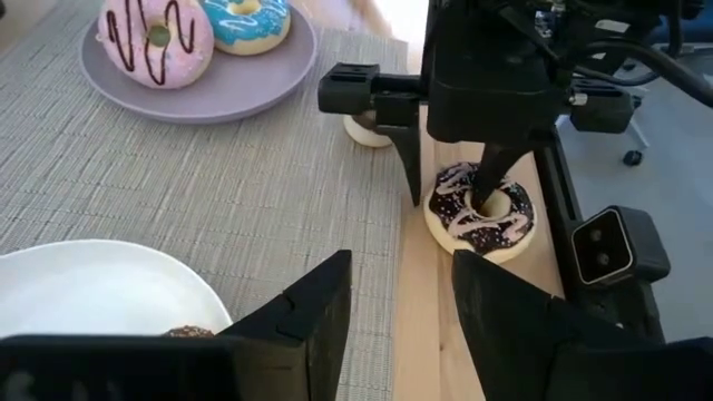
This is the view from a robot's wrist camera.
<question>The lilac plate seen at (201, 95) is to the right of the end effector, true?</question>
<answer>no</answer>
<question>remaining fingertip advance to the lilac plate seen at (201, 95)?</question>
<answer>~0.227 m</answer>
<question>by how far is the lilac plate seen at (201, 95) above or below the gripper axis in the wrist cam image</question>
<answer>up: 0.038 m</answer>
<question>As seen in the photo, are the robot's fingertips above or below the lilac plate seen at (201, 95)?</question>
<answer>below</answer>
